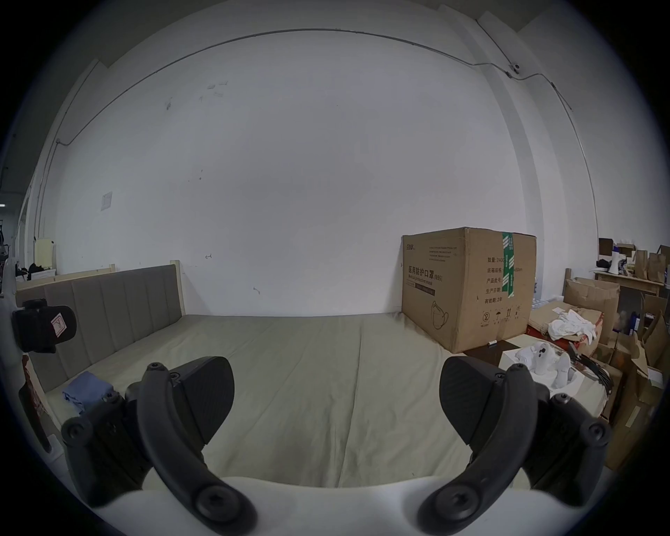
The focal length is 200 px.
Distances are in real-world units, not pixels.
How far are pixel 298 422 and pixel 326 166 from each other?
4.128 feet

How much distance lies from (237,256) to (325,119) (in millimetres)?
1084

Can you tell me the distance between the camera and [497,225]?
1.25 m

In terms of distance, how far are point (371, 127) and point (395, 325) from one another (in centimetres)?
127.6

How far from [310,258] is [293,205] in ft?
1.12

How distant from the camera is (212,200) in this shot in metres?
1.10

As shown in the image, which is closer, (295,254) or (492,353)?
(492,353)

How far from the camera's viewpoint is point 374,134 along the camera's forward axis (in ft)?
3.70

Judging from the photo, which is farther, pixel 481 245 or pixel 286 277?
pixel 286 277

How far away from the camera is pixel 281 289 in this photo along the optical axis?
3.890 ft

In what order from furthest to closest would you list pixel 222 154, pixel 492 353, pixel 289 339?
pixel 222 154 > pixel 289 339 > pixel 492 353

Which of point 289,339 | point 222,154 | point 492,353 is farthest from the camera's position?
point 222,154

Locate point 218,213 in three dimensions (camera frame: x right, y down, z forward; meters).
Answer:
(-0.753, -0.358, 1.110)

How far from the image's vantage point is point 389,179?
3.831 ft

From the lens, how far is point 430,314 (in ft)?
2.87

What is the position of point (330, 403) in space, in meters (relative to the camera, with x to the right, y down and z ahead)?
(-0.010, 0.360, 0.447)

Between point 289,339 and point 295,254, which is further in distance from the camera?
point 295,254

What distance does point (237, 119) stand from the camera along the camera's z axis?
1.05 metres

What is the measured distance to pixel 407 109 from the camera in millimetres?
1113

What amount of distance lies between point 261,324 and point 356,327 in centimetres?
52.4

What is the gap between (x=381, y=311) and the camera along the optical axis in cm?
124.8

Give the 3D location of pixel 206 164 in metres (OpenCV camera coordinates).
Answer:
(-0.888, -0.723, 1.066)

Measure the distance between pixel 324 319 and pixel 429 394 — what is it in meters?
0.77
